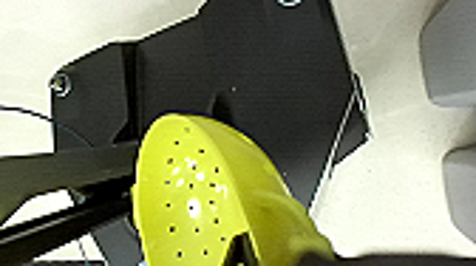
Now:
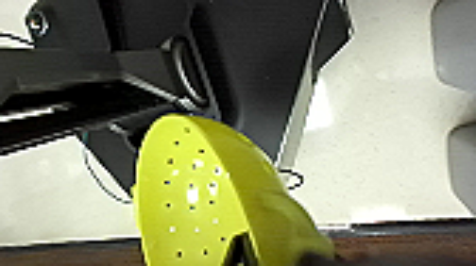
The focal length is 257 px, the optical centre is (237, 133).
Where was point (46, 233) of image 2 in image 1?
out of view
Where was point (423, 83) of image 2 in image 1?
[437, 183]
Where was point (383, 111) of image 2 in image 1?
[396, 207]
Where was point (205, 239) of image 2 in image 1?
moved
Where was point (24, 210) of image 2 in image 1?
out of view
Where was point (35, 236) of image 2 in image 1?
out of view
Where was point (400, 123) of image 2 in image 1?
[414, 222]
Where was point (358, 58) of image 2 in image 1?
[370, 150]
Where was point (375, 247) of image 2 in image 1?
out of view
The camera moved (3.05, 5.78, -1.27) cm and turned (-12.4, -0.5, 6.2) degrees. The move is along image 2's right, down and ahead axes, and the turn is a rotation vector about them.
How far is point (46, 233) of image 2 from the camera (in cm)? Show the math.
Match in image 1: out of view, so can't triangulate
Depth by eye: about 126.6 cm
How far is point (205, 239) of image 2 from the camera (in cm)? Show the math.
Match in image 1: it moved, so can't triangulate
Depth by eye: about 20.1 cm
